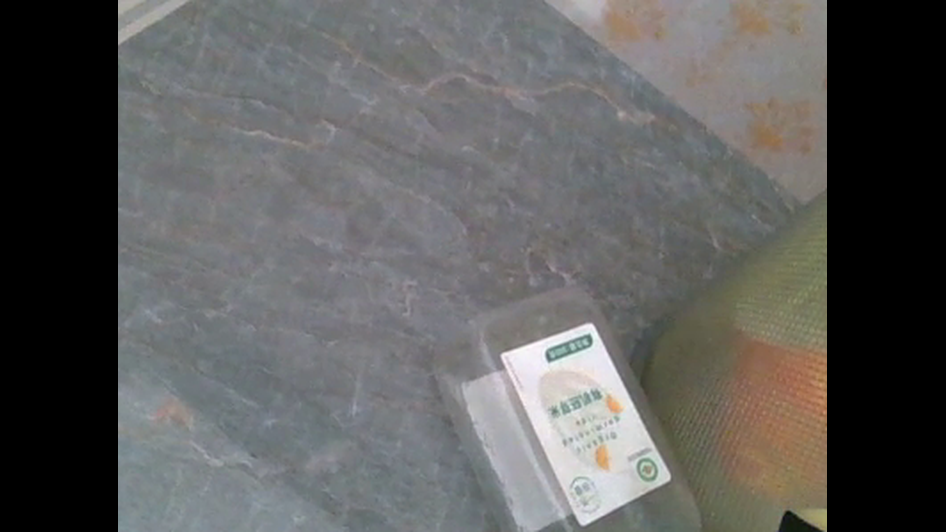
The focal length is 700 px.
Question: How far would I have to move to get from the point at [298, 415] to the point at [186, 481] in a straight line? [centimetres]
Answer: about 6.0 cm

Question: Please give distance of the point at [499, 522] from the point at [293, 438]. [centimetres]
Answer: about 11.0 cm

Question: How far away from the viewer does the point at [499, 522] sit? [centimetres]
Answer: about 34.3 cm

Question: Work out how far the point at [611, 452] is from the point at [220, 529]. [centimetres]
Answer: about 18.5 cm

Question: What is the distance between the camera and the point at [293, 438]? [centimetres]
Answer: about 33.1 cm

